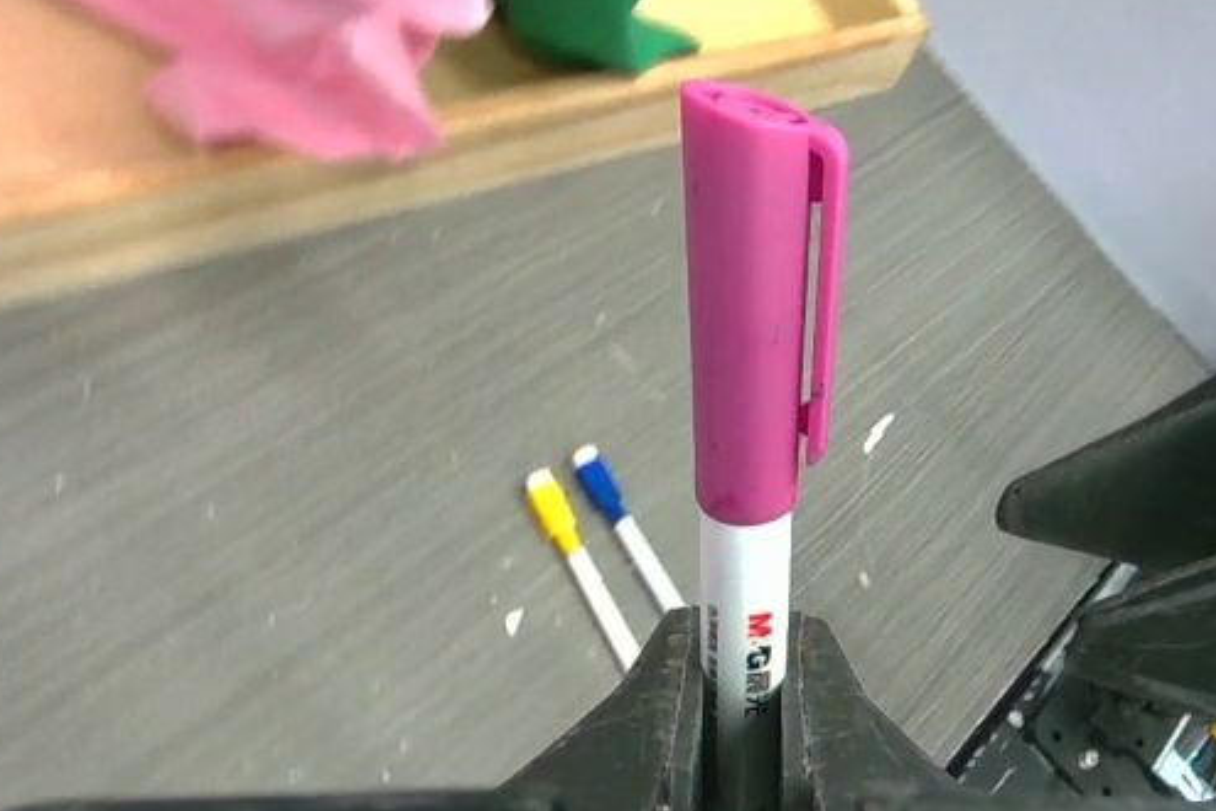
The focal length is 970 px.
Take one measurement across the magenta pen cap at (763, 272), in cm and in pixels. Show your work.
True size ≈ 4.2 cm
Endpoints: (763, 97), (763, 519)
Size in pixels = 519 - 97 = 422 px
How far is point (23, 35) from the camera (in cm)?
43.0
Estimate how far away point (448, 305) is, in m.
0.471
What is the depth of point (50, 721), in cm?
34.4
